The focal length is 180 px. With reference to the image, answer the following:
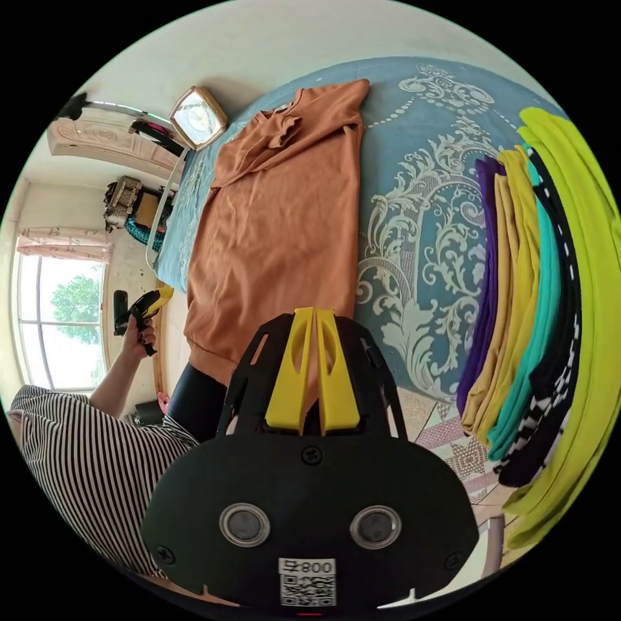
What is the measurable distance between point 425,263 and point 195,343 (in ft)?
1.656

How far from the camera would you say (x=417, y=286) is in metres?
0.214

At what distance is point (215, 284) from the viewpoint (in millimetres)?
438

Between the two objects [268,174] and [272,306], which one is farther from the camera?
[268,174]

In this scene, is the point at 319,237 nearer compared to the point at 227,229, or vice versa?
the point at 319,237

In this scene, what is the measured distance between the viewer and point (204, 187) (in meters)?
0.605

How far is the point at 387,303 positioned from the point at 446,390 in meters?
0.143

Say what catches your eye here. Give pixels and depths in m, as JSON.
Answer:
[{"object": "rust-orange cotton sweatshirt", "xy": [278, 226], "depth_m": 0.339}, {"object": "blue patterned bedspread", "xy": [414, 246], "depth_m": 0.217}]

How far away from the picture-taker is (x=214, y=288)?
1.442 ft

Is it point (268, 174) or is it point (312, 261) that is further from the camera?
point (268, 174)

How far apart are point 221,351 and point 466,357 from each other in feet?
1.423

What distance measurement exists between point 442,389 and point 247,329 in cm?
34.2

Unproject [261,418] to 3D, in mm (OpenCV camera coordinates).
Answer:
(-19, 38, 60)

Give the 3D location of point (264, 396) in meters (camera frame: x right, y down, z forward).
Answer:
(-0.019, 0.032, 0.067)

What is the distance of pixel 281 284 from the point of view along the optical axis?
0.314 metres

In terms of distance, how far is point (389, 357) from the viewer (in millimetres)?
227

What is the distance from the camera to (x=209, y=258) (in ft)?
1.602

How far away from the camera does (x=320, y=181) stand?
0.968 ft
